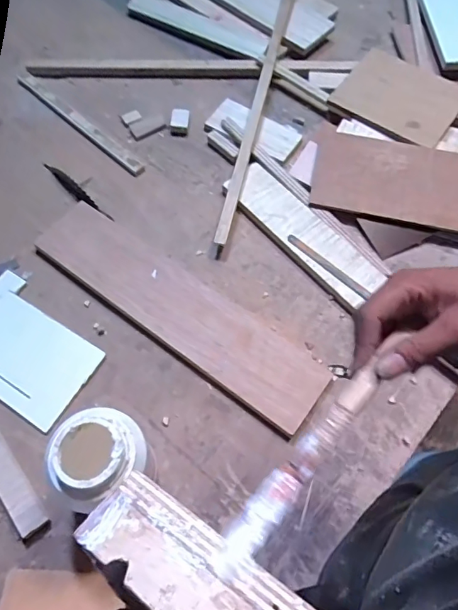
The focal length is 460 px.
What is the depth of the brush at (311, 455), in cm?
28.4
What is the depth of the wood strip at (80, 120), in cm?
80.0
